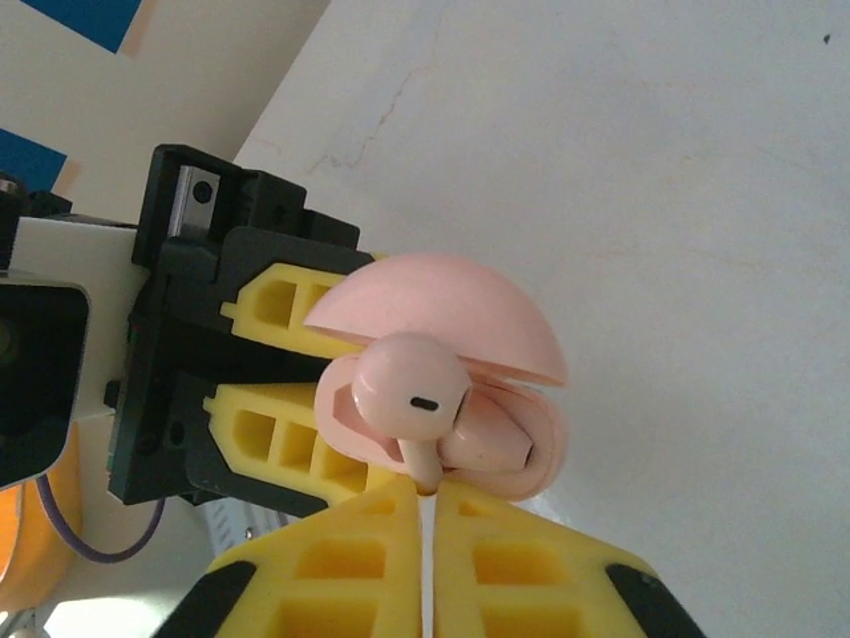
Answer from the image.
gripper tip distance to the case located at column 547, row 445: 2.4 cm
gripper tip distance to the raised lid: 3.8 cm
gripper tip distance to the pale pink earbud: 2.9 cm
